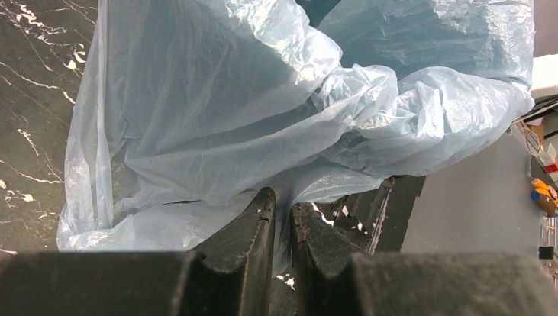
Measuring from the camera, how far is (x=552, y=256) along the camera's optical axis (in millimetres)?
686

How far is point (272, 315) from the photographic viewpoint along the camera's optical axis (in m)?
0.358

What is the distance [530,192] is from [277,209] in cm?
85.9

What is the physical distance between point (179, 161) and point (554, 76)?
52.6 cm

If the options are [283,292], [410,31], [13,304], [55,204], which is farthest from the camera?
[283,292]

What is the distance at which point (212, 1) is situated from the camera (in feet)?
0.355

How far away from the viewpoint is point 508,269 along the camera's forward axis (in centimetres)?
3.2

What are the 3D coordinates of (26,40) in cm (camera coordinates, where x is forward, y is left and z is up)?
(30.7, 23.4, 10.9)

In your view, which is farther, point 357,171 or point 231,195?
point 231,195

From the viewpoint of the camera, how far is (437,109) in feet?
0.416

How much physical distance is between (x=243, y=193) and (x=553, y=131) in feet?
10.064

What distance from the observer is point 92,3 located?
347 mm

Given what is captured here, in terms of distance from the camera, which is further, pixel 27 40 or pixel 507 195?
pixel 507 195

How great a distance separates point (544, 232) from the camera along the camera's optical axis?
73.8 centimetres

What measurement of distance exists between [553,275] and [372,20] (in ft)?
2.584

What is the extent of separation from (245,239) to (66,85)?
311 mm

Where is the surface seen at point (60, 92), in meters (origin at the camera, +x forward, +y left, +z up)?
(0.310, 0.204, 0.061)

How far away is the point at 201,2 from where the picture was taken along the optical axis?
0.111 meters

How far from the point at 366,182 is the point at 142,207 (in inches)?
5.80

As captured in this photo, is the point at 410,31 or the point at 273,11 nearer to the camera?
the point at 273,11

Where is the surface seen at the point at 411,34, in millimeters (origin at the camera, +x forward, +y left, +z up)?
(196, -80, 74)

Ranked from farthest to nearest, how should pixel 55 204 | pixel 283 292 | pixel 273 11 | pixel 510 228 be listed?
pixel 510 228, pixel 283 292, pixel 55 204, pixel 273 11

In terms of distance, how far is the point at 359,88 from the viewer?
0.362 feet
